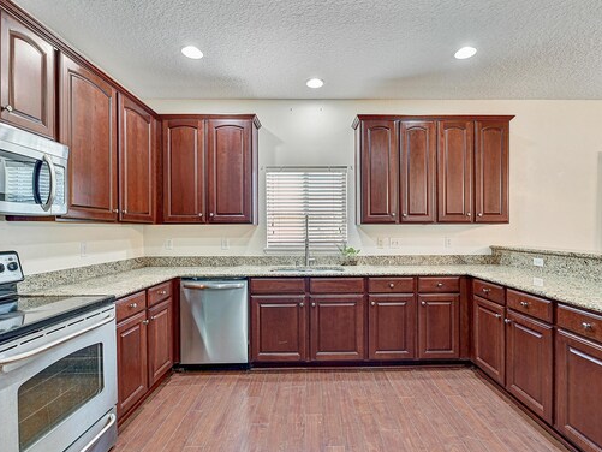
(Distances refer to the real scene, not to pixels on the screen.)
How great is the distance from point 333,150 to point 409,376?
247 cm

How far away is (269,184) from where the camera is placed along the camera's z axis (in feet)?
12.7

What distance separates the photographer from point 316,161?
12.8 ft

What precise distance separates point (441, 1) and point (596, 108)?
2967 mm

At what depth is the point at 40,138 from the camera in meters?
1.95

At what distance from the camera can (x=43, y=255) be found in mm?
2567

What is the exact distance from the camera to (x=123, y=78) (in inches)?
138

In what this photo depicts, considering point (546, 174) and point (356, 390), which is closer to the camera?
point (356, 390)

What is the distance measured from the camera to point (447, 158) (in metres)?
3.46

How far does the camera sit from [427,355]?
3168mm

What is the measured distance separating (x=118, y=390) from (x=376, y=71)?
3289 millimetres

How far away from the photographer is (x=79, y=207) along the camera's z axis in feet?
7.82

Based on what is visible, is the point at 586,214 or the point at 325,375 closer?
the point at 325,375

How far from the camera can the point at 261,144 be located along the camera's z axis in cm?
393

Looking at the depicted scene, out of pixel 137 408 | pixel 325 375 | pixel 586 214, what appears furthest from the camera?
pixel 586 214

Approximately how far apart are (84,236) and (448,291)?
10.9ft

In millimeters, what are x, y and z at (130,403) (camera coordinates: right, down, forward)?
(-1186, 1240, 2419)

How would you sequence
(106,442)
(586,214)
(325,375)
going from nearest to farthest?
(106,442) → (325,375) → (586,214)

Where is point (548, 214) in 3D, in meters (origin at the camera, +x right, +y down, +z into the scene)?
(2.86, -0.13, 3.83)

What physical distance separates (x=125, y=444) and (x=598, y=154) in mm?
5291

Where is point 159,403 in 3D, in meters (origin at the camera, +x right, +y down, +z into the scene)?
(-1.10, 1.39, 2.69)

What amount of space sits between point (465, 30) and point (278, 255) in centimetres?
266

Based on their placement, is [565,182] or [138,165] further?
[565,182]
